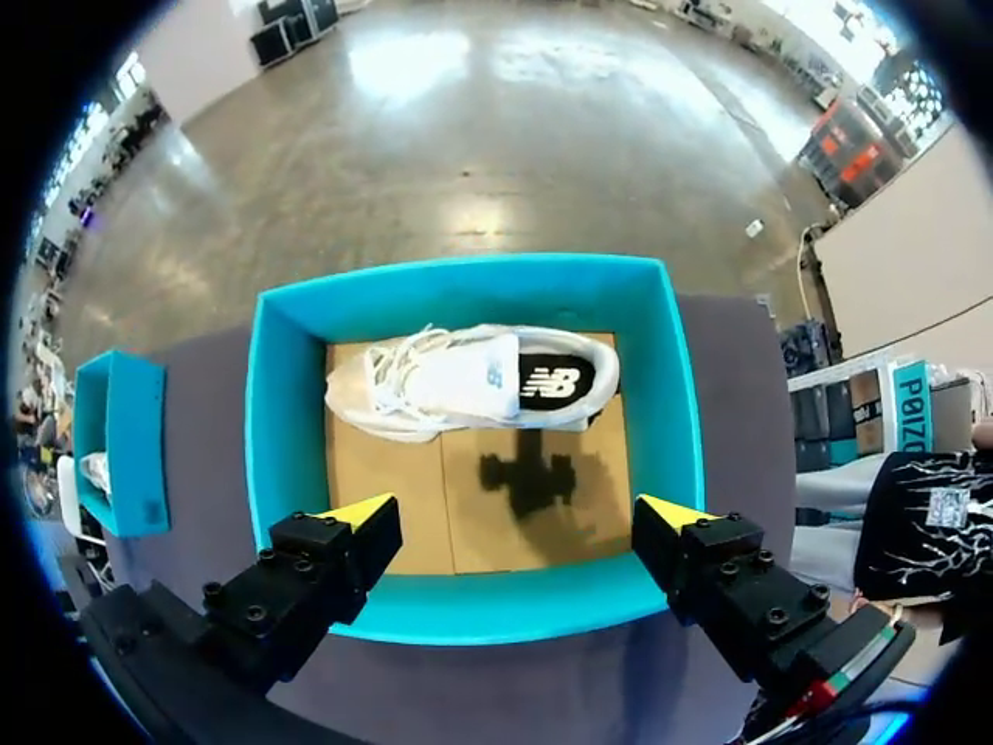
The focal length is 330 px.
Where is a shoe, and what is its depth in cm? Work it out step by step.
Pixel: (436, 381)
Edges: (468, 330), (475, 427)
Size in pixels = √((475 − 468)² + (427 − 330)²) = 97 px
Real size ≈ 7.8 cm
Distance from the camera = focal length × real size / size in pixels = 330 × 7.8 / 97 = 26.5 cm
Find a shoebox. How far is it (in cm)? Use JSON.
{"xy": [536, 562], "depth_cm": 32.5}
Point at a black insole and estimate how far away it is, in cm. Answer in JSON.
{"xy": [556, 381], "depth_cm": 32.2}
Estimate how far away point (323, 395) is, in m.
0.342
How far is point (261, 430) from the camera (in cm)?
21.6
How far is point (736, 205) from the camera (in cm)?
151.7
